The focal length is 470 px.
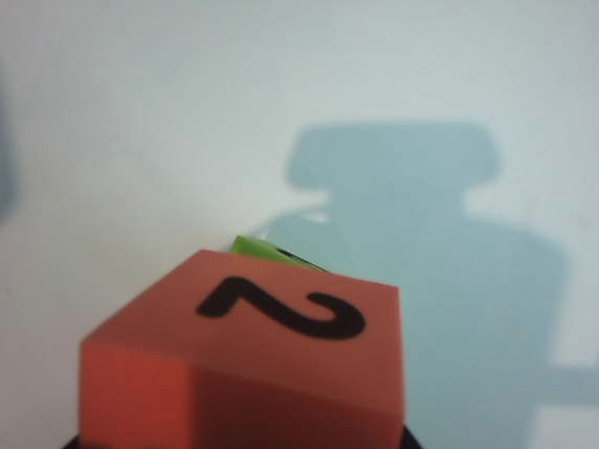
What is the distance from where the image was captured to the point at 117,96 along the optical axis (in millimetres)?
219

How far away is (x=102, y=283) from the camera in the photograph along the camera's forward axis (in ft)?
0.704

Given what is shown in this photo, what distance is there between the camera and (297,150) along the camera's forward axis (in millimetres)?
208

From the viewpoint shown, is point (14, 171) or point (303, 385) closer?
point (303, 385)

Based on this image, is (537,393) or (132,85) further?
(132,85)

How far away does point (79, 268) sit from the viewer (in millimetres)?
216

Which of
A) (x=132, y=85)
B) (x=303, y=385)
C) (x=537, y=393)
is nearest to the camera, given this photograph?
(x=303, y=385)

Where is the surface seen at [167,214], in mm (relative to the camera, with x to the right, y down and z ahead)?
(-59, -5, 213)

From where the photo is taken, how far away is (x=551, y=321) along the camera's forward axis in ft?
0.625

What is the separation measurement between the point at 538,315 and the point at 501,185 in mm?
54

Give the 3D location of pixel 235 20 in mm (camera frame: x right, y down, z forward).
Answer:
(-29, -92, 215)

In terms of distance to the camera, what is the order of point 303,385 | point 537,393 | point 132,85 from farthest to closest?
point 132,85 → point 537,393 → point 303,385

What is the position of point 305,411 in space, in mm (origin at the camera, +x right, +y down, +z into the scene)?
(1, 26, 66)

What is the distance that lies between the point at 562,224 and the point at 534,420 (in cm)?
7.8

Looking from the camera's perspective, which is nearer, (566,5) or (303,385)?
(303,385)

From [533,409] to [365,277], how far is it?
3.26 inches

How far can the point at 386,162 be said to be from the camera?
0.665 feet

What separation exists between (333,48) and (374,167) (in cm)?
5.6

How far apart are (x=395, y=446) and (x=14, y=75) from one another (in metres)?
0.239

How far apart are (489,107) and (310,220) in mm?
88

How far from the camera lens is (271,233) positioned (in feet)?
0.678

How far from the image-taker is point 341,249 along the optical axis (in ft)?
0.664

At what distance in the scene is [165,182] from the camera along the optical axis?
214 millimetres
